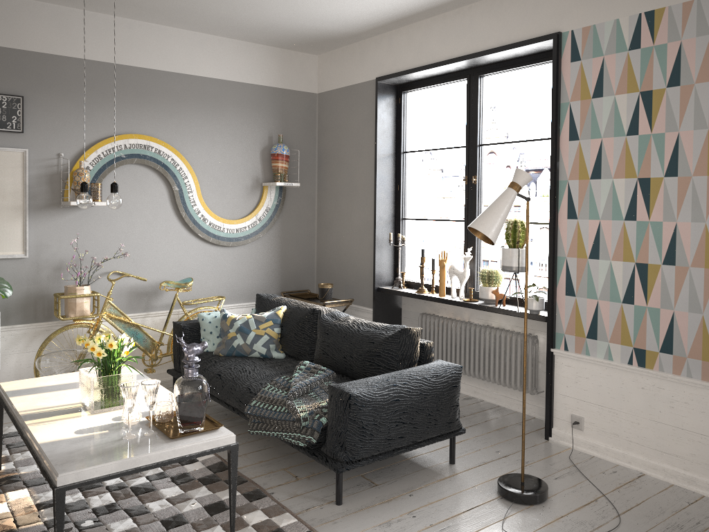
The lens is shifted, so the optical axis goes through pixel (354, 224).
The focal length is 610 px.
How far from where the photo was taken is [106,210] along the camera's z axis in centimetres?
490

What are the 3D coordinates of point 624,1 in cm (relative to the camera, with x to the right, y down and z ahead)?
(158, -130, 358)

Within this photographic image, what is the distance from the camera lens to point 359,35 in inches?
212

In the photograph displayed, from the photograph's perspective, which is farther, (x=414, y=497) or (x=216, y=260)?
(x=216, y=260)

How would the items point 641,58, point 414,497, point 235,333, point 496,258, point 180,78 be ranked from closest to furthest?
point 414,497 → point 641,58 → point 235,333 → point 180,78 → point 496,258

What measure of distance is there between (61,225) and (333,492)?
9.72ft

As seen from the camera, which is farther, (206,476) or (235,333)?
(235,333)

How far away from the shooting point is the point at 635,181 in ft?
11.6

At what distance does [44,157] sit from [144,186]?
0.78 m

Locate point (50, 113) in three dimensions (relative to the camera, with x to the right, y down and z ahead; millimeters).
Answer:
(-2301, -833, 4631)

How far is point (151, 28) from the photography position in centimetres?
508

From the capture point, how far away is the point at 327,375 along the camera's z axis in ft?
11.9

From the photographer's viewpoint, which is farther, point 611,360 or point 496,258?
point 496,258

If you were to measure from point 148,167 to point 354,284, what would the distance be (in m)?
2.07

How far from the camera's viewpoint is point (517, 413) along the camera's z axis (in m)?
4.47

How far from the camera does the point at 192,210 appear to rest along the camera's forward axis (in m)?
5.31

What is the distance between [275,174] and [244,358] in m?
1.90

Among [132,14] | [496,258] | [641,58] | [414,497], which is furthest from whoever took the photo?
[496,258]

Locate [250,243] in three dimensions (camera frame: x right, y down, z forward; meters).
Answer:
(-0.96, 0.18, 5.70)

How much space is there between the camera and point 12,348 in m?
4.52

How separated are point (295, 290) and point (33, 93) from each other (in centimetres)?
280

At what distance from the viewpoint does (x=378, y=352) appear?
3.63 metres

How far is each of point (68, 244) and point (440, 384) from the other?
309 cm
